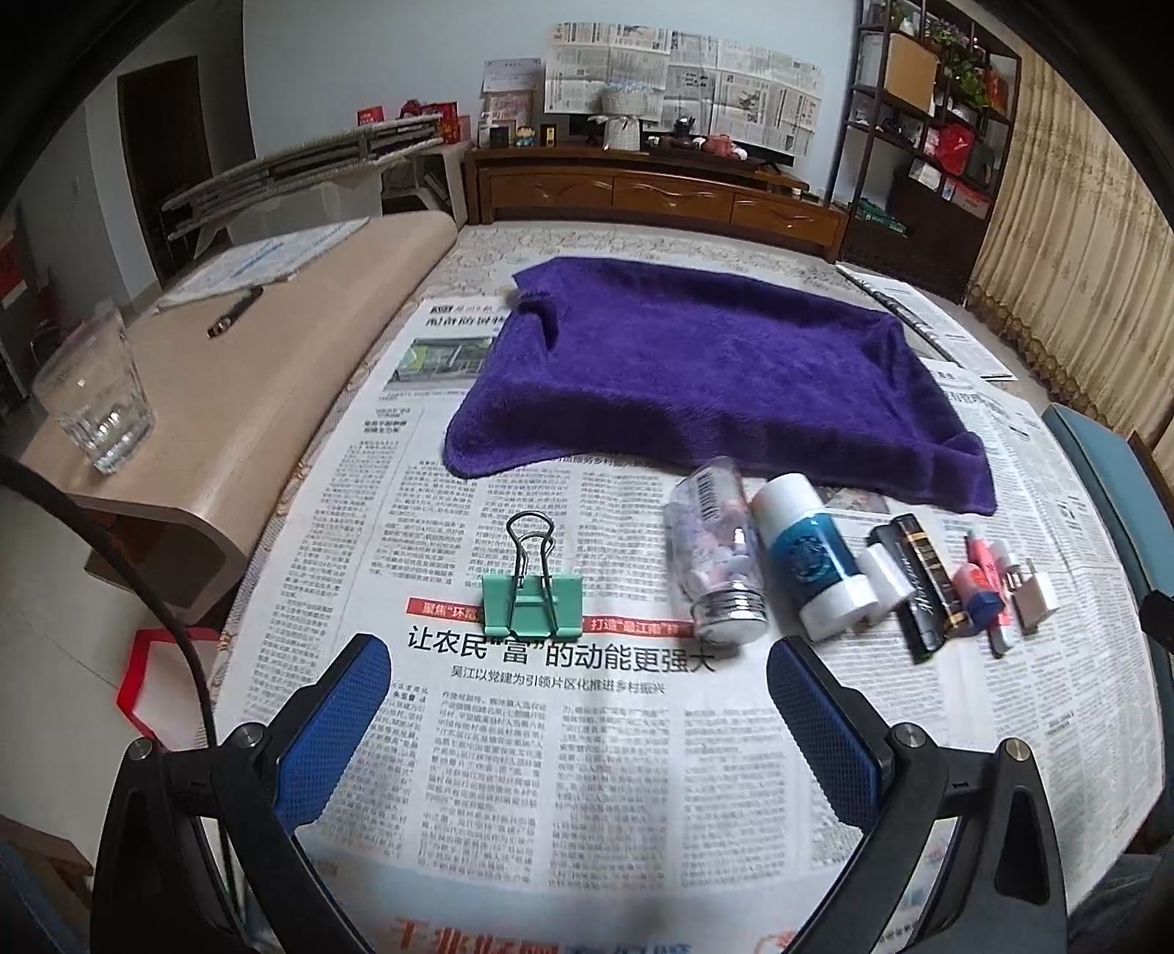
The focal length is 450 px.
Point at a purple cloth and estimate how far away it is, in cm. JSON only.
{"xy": [658, 362], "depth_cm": 30.2}
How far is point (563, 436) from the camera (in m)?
0.241
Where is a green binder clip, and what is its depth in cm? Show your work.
Location: (523, 607)
Edges: (482, 577), (571, 574)
Size in the image = sqrt((571 - 482)^2 + (577 - 574)^2) = 89 px
Real size: about 3.6 cm
Depth = focal length * real size / size in the image = 450 * 3.6 / 89 = 18.2 cm
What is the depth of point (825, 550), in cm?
17.4
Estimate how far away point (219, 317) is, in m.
0.290
